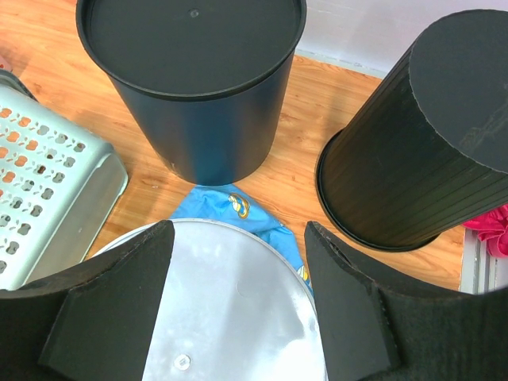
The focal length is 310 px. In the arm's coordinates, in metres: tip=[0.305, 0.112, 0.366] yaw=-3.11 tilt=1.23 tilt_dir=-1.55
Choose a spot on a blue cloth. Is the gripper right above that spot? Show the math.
Blue cloth: at (239, 208)
Spot straight below the gripper: (238, 254)
Gap right in the image ≈ -0.002 m
Gap up in the image ≈ 0.110 m
Image right, in the arm's axes = (cos(yaw), sin(yaw)) = (cos(-3.11), sin(-3.11)) = (-1.000, -0.032)
Image up, in the arm's axes = (-sin(yaw), cos(yaw)) = (0.032, -1.000)
Move = gap right × image right + gap up × image up = -0.002 × (-1.000, -0.032) + 0.110 × (0.032, -1.000) = (0.006, -0.110) m
New position = tip + move = (0.305, 0.112) + (0.006, -0.110) = (0.311, 0.002) m
Distance to move = √(0.006² + (-0.110)²) = 0.110 m
Lined up (within 0.02 m)? 0.110 ≥ 0.02, so no
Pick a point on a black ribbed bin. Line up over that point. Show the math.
Black ribbed bin: at (413, 135)
Spot straight below the gripper: (238, 254)
Gap right in the image ≈ 0.161 m
Gap up in the image ≈ 0.114 m
Image right, in the arm's axes = (cos(yaw), sin(yaw)) = (cos(-3.11), sin(-3.11)) = (-1.000, -0.032)
Image up, in the arm's axes = (-sin(yaw), cos(yaw)) = (0.032, -1.000)
Move = gap right × image right + gap up × image up = 0.161 × (-1.000, -0.032) + 0.114 × (0.032, -1.000) = (-0.157, -0.119) m
New position = tip + move = (0.305, 0.112) + (-0.157, -0.119) = (0.148, -0.007) m
Distance to move = √((-0.157)² + (-0.119)²) = 0.197 m
Already lined up (within 0.02 m)? 0.197 ≥ 0.02, so no
